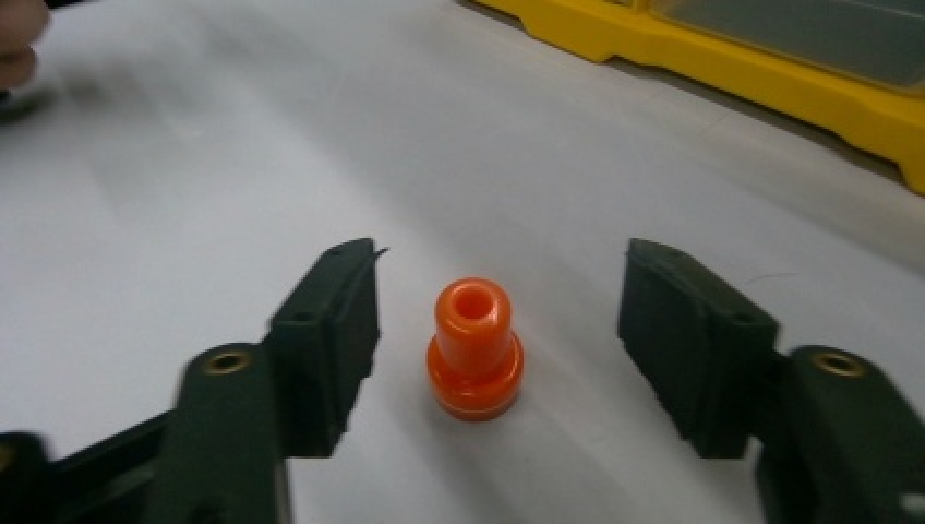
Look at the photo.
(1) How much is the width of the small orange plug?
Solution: 25 millimetres
